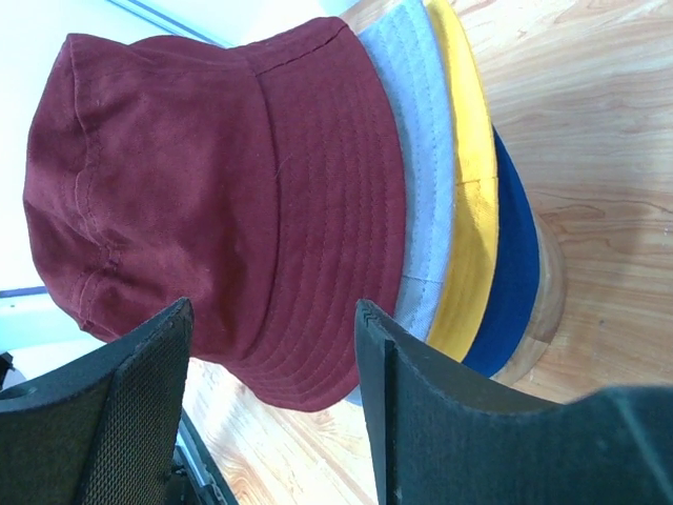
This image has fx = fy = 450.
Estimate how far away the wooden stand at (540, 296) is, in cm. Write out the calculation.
True size ≈ 9.3 cm
Endpoints: (518, 380), (556, 240)
Size in pixels = √((556 − 518)² + (380 − 240)²) = 145 px
Distance = focal length × true size / size in pixels = 450 × 9.3 / 145 = 28.9 cm
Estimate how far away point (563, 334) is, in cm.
27.5
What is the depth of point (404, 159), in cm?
18.8
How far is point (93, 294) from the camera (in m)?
0.196
